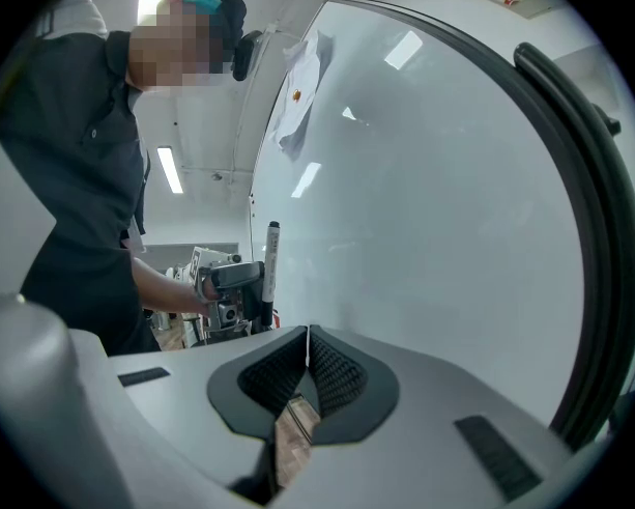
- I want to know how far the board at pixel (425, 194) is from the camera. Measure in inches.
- 4.1 inches
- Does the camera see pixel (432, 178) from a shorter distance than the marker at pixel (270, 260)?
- Yes
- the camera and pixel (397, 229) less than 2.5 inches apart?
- No
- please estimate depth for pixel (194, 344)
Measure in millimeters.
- 1182 millimeters
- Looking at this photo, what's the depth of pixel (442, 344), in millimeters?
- 97 millimeters
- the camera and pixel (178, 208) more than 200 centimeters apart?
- Yes
